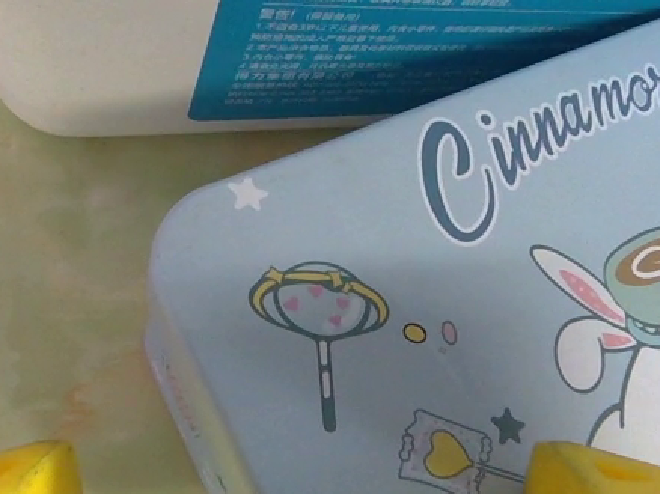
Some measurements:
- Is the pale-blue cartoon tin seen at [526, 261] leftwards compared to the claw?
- No
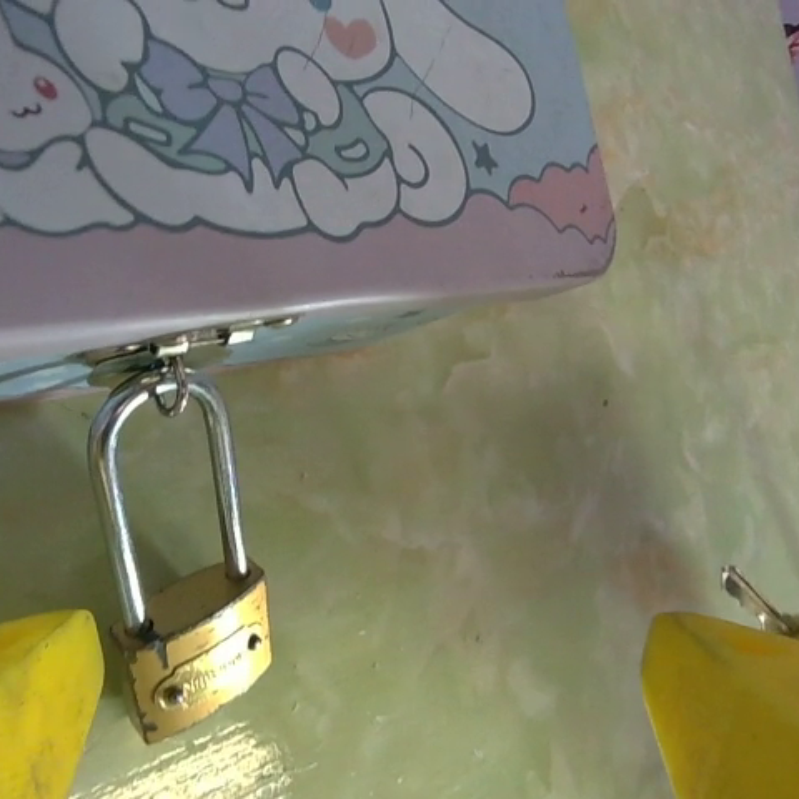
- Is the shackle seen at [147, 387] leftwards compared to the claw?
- Yes
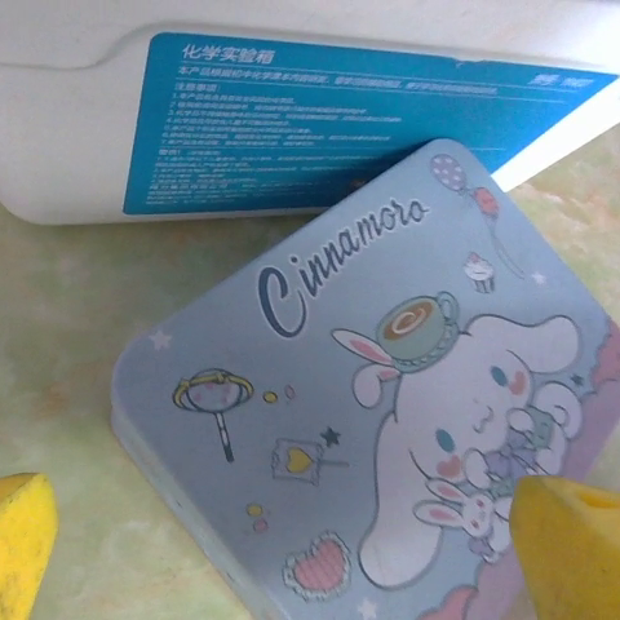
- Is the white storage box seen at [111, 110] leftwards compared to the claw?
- Yes
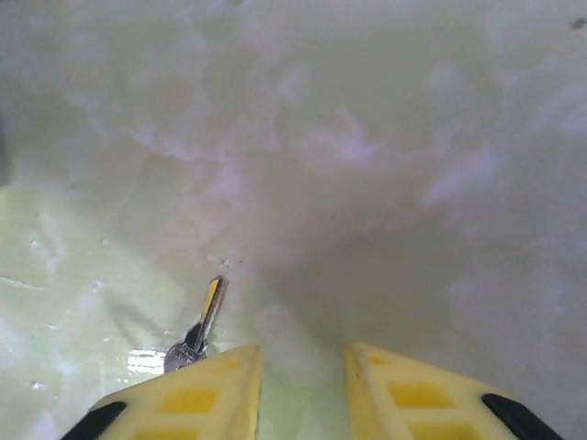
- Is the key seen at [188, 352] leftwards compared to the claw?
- Yes
